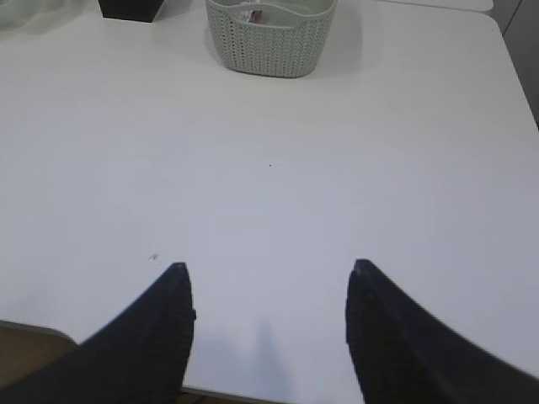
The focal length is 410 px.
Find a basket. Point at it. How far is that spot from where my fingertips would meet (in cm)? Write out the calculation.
Where the fingertips would meet: pixel (267, 272), depth ≈ 12.1 cm
Basket: pixel (283, 45), depth ≈ 47.6 cm
Ahead = object depth − fingertip depth = 47.6 − 12.1 = 35.5 cm
Right of the fingertips ≈ 1.5 cm
Down from the fingertips ≈ -18.7 cm
Total distance = √(ahead² + right² + down²) = √(35.5² + 1.5² + (-18.7)²) = 40.2 cm
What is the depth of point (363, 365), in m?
0.10
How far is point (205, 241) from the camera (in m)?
0.37
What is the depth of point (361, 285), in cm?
10.5
